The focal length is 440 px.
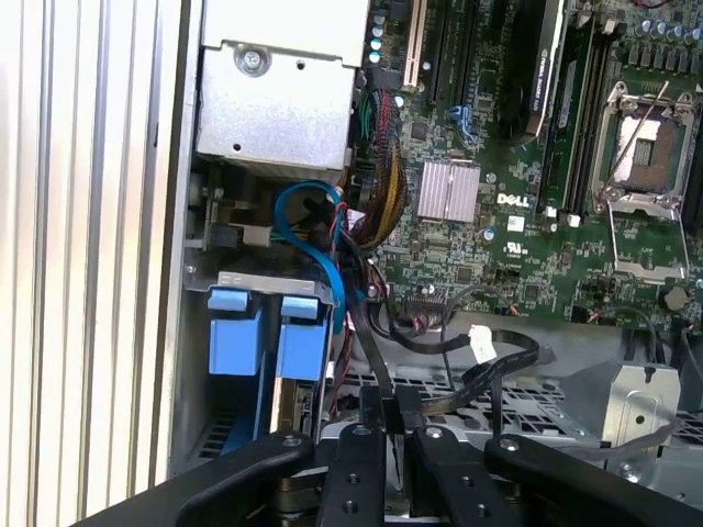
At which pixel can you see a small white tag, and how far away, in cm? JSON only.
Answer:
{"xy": [480, 342], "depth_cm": 23.6}

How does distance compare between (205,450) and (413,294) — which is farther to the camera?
(413,294)

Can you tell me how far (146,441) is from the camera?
368 mm

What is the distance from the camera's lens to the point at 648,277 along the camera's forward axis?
0.319 m

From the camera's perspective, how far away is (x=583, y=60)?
1.000ft

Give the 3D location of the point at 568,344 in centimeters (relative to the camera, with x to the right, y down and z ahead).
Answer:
(18.3, 6.4, 36.6)

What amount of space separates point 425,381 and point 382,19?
0.277 meters

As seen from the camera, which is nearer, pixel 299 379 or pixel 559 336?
pixel 299 379

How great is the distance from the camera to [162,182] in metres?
0.344

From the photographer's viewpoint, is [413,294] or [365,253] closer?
[365,253]

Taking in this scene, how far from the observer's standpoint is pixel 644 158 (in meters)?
0.341

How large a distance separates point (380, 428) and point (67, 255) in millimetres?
329

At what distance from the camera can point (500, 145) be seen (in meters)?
0.332

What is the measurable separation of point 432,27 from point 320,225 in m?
0.171

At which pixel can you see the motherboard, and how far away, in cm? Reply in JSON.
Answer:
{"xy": [527, 220], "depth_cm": 34.1}

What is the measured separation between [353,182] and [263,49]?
5.95 inches

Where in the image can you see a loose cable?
[505,363]

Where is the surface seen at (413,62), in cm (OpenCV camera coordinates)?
(4.3, -14.7, 30.8)

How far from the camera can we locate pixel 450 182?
12.84 inches

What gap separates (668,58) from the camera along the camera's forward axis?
330 mm
